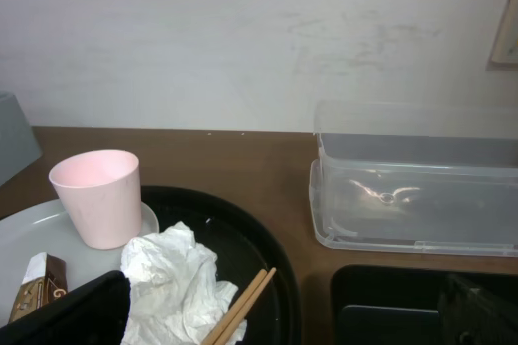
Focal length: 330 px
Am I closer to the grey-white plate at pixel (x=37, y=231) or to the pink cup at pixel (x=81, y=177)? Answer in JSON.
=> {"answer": "pink cup"}
